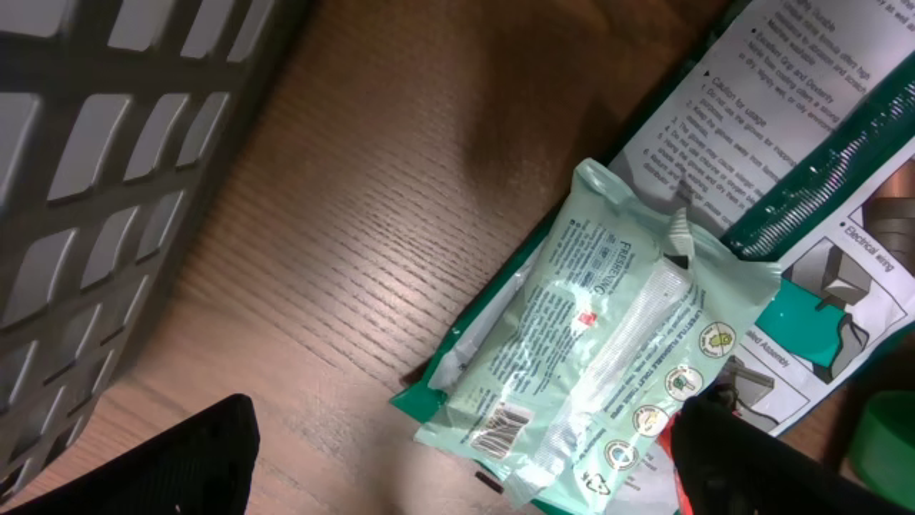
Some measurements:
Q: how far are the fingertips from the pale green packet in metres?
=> 0.089 m
